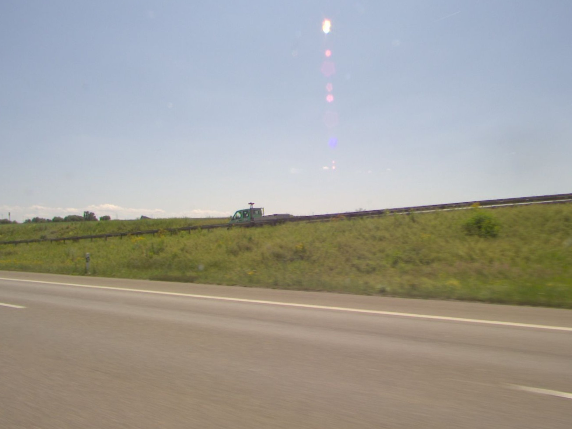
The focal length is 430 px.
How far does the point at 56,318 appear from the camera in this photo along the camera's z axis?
9254mm

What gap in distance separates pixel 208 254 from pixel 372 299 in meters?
17.7

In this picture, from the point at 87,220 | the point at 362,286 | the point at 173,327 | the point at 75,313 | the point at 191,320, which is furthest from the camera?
the point at 87,220

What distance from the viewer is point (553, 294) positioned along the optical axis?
10173 millimetres

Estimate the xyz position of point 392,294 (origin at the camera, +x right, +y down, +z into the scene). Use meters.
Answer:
(3.25, 2.35, 12.70)

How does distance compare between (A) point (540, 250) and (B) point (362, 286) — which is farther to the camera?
(A) point (540, 250)

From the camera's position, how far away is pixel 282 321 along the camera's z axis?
8498mm

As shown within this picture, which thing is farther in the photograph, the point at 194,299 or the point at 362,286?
the point at 362,286

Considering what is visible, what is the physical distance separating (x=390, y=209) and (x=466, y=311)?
18.0 metres

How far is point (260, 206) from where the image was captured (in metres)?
37.9

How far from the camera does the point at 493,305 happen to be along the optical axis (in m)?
10.3

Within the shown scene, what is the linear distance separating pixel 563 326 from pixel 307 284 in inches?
354

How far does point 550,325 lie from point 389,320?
304 centimetres

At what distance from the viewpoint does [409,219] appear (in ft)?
78.2

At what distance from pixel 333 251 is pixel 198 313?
13563 mm

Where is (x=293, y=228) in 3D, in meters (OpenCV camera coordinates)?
(0.58, 0.91, 28.43)

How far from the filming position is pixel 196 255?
28186 millimetres

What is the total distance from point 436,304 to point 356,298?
91.1 inches

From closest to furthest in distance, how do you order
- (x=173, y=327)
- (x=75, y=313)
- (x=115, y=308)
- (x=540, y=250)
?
(x=173, y=327), (x=75, y=313), (x=115, y=308), (x=540, y=250)

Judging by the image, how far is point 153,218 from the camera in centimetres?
6081

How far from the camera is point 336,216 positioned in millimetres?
28460

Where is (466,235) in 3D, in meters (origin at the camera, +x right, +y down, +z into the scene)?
(8.91, 0.98, 20.34)

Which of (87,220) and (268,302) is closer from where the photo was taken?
(268,302)
